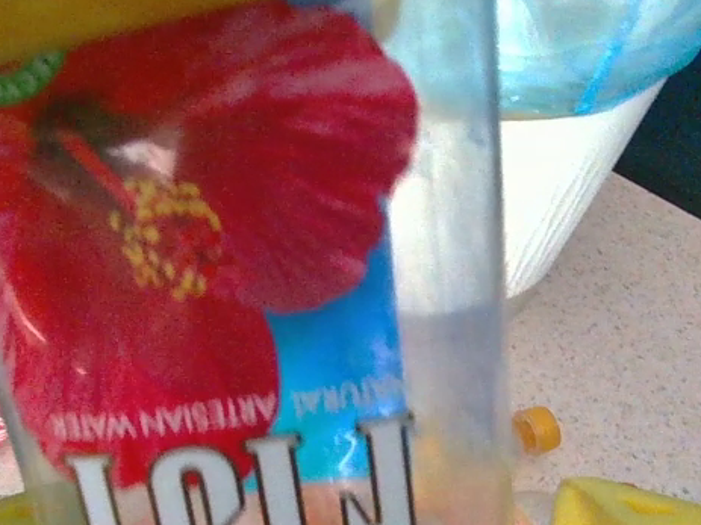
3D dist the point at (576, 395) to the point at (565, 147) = 0.223 metres
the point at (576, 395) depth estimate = 0.455 metres
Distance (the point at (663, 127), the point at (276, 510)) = 0.592 metres
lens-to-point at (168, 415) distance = 0.059 metres
